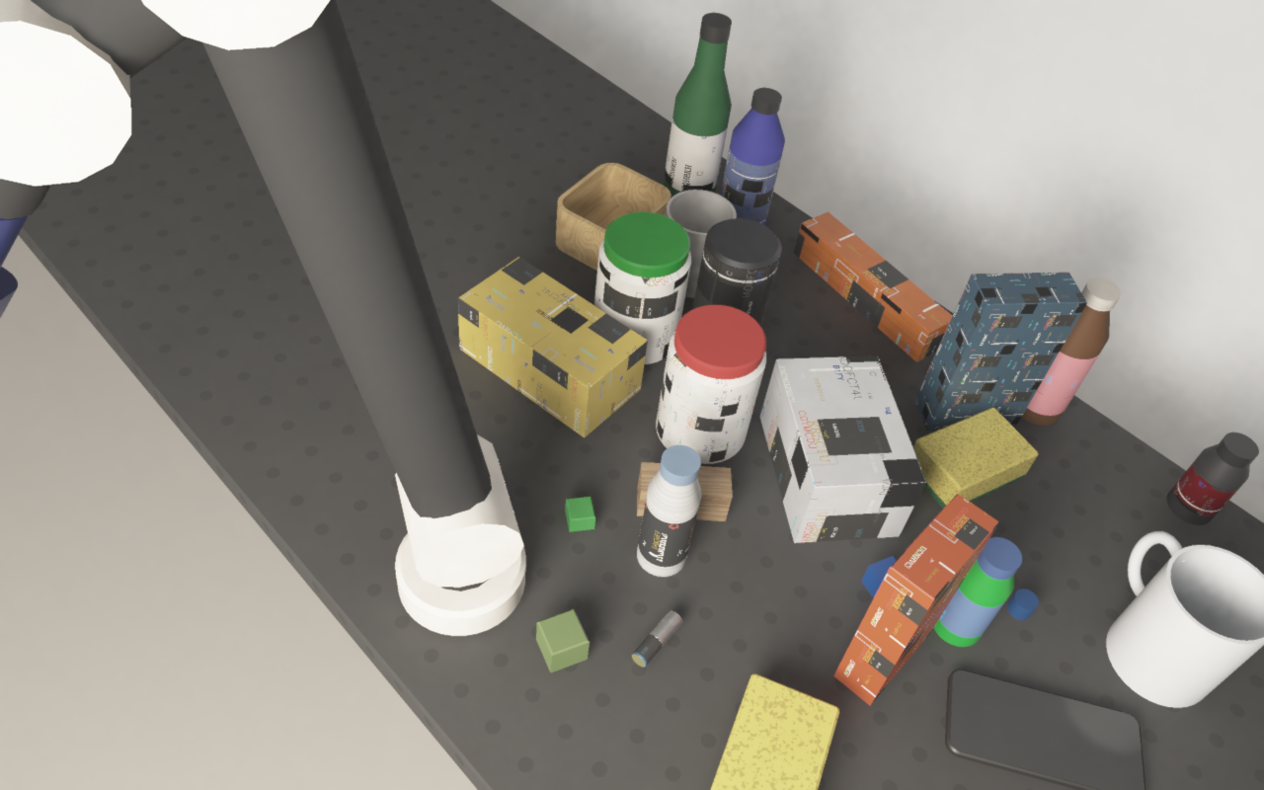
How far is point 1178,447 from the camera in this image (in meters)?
1.30

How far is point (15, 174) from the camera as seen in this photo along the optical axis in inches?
17.83

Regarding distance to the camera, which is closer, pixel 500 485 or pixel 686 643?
pixel 500 485

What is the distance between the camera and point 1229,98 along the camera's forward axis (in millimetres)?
1059

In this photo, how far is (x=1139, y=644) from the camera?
82.6cm

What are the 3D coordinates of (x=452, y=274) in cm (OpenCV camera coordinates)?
(-18.8, -12.7, 109.7)

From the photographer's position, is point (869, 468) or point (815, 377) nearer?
point (869, 468)

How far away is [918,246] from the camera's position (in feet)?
4.75

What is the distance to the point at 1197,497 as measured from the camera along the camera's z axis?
0.94 metres

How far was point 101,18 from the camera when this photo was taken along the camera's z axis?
420 millimetres

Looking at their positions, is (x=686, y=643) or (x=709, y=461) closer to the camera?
(x=686, y=643)

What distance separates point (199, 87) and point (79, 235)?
11.27 inches

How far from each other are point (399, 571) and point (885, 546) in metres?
0.42

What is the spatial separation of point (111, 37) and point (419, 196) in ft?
2.47

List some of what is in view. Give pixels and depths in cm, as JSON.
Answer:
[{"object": "mug", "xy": [1174, 640], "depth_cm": 79.2}]

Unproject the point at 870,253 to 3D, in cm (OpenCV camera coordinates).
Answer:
(25.4, -15.1, 111.3)

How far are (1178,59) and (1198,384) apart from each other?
1.262 feet

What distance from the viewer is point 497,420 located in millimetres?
973
